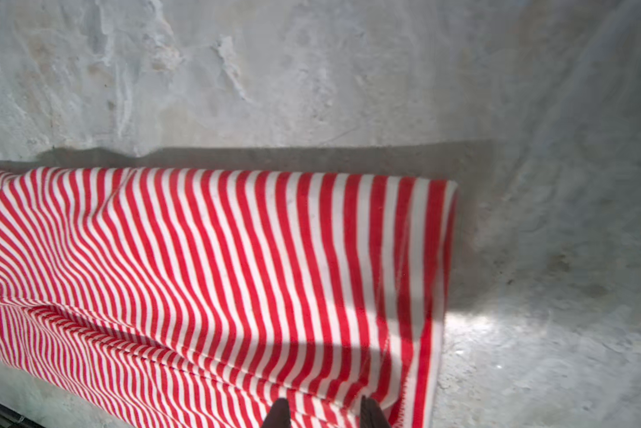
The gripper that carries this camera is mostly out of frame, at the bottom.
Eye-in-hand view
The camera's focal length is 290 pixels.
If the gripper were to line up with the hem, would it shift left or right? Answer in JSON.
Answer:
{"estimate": "right"}
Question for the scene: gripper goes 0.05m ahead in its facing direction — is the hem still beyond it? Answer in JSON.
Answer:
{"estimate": false}
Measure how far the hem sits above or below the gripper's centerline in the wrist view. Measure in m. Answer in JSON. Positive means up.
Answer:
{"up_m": 0.02}
